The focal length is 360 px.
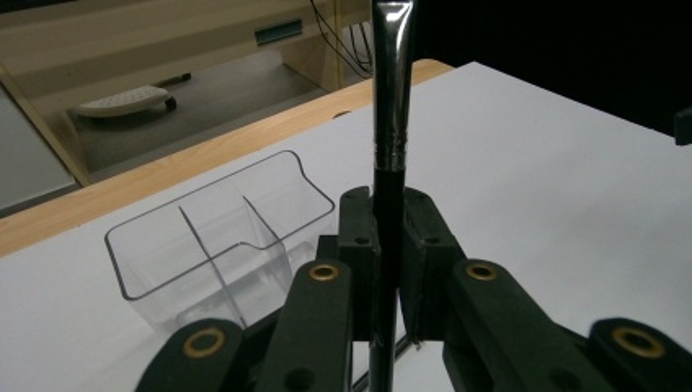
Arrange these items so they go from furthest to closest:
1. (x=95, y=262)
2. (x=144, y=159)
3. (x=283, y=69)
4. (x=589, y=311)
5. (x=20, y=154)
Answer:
1. (x=283, y=69)
2. (x=144, y=159)
3. (x=20, y=154)
4. (x=95, y=262)
5. (x=589, y=311)

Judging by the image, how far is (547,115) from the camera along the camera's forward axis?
0.465m

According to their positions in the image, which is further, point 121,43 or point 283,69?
point 283,69

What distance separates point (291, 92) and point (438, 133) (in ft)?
5.070

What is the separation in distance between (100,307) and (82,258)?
0.216 ft

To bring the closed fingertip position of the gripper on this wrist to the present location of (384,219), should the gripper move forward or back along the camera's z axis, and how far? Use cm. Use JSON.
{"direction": "back", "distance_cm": 2.4}

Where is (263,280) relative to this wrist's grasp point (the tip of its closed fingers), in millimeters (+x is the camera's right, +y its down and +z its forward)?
(-63, 47, 113)

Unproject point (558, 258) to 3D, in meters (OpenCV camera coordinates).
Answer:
(0.180, 0.054, 0.299)

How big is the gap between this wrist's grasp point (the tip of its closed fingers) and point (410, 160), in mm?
302

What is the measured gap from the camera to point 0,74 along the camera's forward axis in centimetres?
101.7

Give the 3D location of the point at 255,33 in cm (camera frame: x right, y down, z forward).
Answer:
(-36.3, -64.5, 140.3)

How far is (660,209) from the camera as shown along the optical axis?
1.093ft

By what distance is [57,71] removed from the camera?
1094mm

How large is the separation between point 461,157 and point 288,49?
185.0cm

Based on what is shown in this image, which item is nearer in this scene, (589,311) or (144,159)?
(589,311)

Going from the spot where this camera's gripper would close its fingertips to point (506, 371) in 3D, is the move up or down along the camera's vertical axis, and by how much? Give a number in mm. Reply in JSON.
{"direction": "down", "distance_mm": 18}

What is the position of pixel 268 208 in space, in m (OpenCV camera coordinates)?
(-0.059, 0.009, 0.266)

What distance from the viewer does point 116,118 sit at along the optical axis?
173.5 cm

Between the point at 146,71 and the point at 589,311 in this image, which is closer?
the point at 589,311

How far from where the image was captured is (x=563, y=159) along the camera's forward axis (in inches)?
15.58

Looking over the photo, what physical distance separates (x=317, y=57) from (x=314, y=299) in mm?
1878

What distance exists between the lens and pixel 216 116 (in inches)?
67.14

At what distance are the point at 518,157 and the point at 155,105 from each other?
1.846 m

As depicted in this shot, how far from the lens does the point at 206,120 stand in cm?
169.2

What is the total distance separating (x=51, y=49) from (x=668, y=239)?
1.469m

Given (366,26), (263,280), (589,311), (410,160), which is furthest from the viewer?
(366,26)

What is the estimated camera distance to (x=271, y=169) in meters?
0.256
